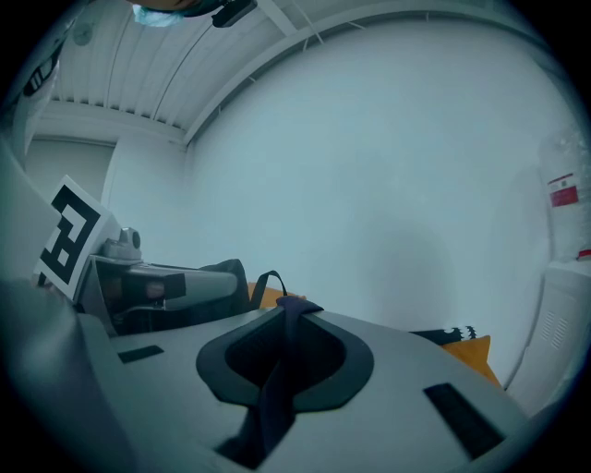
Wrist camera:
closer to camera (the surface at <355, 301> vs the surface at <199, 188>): The surface at <355, 301>
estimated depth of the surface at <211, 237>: 1118 mm
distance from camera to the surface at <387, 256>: 474 mm
